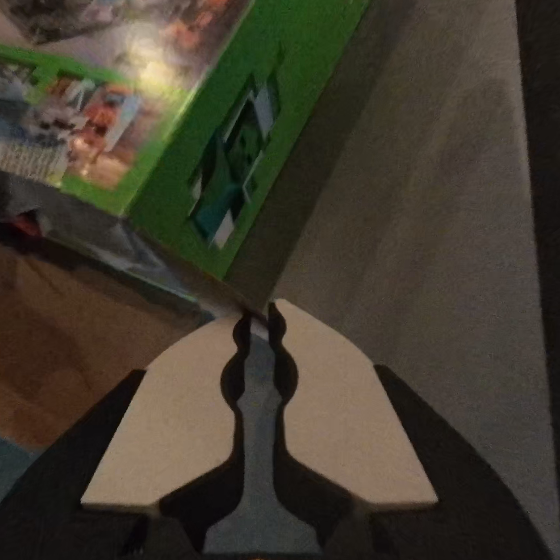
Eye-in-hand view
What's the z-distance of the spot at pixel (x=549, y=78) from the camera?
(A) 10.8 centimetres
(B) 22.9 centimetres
B
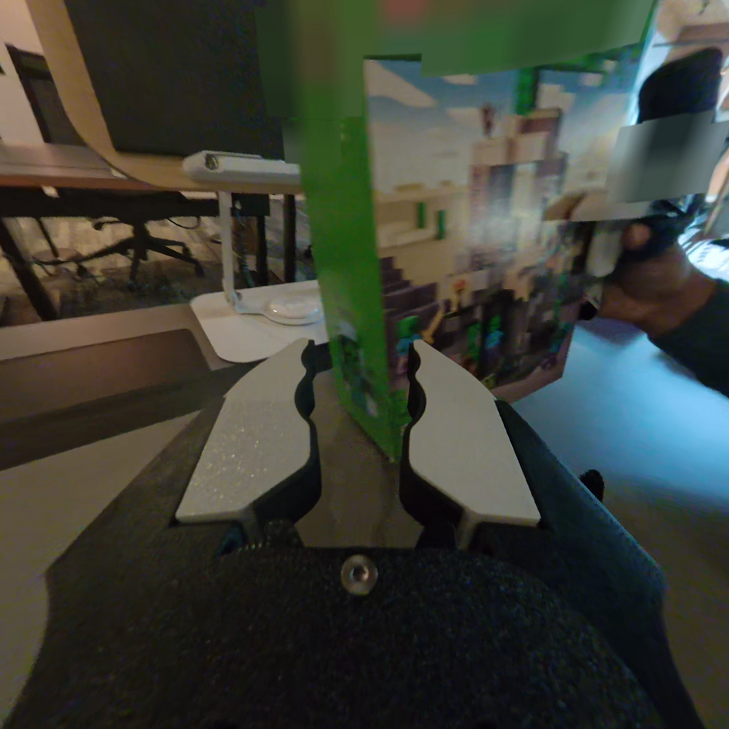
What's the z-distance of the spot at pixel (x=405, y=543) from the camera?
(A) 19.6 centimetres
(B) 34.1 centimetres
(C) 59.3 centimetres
A
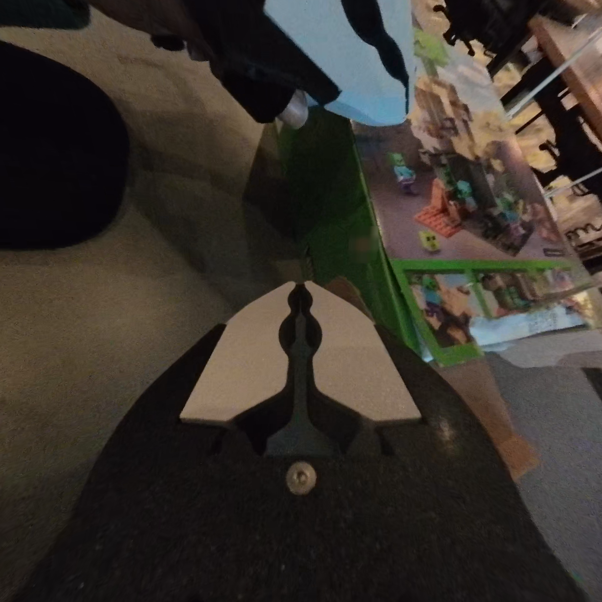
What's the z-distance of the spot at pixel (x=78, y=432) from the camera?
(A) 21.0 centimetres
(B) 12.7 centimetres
B
